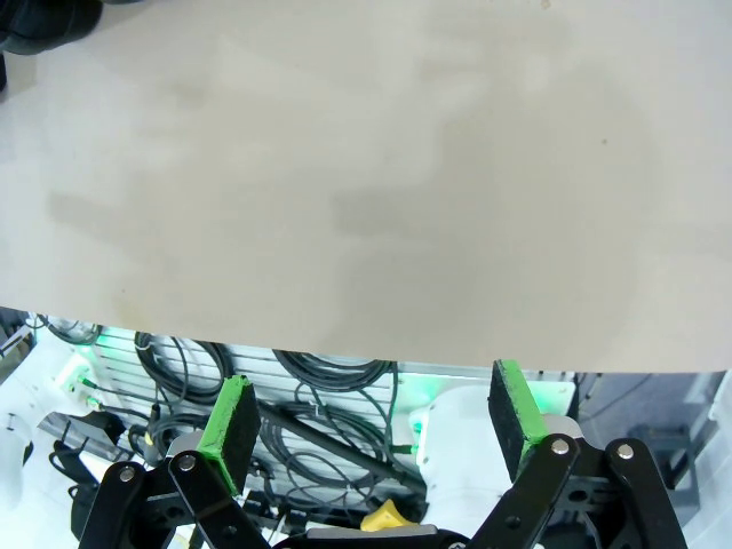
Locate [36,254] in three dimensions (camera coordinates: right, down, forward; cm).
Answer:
(-39.4, -3.8, 38.0)

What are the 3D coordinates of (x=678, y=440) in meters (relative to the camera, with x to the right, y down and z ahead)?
(1.416, 0.703, 1.410)

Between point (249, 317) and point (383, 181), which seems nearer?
point (383, 181)

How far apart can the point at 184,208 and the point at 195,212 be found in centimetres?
1.0

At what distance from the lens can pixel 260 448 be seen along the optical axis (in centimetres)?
71.0

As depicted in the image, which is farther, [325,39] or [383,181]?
[383,181]

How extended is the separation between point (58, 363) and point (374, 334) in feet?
2.343

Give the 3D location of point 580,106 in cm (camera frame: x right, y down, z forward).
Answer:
(12.4, -10.4, 20.4)

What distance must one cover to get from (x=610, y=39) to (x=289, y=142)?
0.210 metres

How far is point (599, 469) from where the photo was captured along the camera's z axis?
84 mm

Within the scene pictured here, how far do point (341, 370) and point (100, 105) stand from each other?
0.428 meters

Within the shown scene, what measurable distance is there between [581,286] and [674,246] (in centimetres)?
7.5

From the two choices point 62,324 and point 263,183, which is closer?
point 263,183

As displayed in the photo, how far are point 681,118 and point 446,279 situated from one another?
19.5 centimetres

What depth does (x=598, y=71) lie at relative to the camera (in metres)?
0.190

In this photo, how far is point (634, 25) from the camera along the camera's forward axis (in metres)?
0.168

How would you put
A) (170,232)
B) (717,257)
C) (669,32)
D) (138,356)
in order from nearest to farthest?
(669,32)
(717,257)
(170,232)
(138,356)

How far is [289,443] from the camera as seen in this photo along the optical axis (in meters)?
0.680

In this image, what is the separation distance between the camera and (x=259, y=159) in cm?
26.7

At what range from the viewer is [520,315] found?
11.22 inches

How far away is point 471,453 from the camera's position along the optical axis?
1.448 feet

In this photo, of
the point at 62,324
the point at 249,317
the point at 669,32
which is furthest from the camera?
the point at 62,324

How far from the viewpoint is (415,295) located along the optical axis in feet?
0.972
